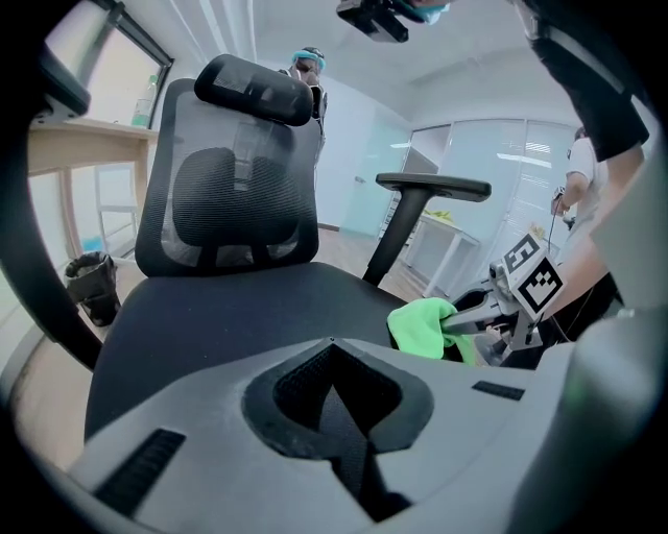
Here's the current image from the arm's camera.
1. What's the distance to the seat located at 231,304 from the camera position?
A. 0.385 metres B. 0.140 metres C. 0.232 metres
C
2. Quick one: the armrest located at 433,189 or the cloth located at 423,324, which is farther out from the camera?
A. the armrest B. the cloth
A
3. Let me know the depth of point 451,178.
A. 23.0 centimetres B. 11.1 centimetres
A
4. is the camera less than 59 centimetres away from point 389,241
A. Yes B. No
A
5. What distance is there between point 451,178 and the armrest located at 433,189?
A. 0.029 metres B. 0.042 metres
B
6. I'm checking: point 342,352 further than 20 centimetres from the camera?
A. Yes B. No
B
